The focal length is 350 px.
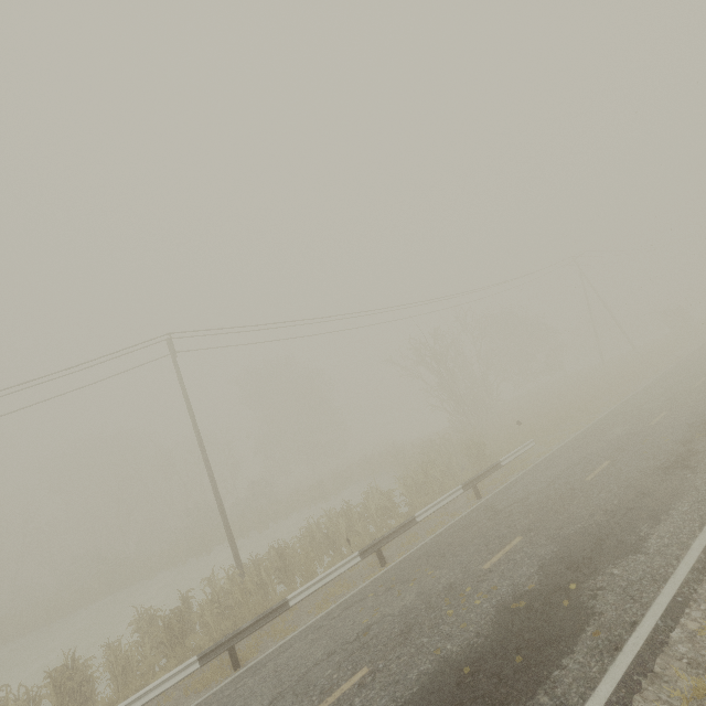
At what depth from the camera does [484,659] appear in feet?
19.7

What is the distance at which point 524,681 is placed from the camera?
17.5 feet

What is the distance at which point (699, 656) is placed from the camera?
4.87 metres

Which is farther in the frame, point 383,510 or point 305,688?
point 383,510

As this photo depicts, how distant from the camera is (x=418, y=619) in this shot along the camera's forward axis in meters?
7.79

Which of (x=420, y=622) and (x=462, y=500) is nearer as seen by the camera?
(x=420, y=622)

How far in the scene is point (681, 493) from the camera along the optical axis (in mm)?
8492

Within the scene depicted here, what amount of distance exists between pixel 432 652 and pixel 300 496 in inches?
1022

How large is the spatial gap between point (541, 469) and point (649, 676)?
1004 centimetres

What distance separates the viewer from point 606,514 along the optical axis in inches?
349

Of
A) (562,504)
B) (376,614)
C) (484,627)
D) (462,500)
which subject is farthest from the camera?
(462,500)

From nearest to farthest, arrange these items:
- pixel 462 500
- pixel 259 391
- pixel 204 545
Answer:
pixel 462 500 < pixel 204 545 < pixel 259 391

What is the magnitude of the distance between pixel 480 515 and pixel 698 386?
1276cm

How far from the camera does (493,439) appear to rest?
23.2m

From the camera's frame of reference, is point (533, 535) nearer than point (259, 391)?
Yes

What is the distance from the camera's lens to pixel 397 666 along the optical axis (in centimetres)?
664

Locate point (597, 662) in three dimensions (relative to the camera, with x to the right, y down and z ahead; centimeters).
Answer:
(360, 456, 521)
